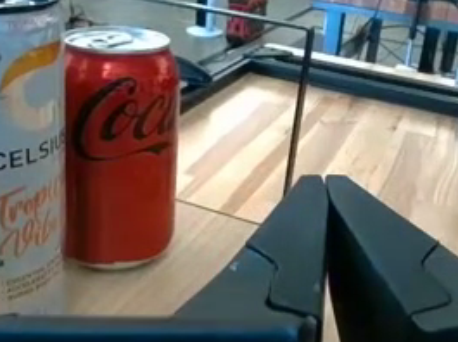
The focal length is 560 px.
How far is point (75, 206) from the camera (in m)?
0.288
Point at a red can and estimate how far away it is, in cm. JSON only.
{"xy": [120, 63], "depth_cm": 26.8}
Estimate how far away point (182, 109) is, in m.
0.656
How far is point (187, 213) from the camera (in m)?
0.369
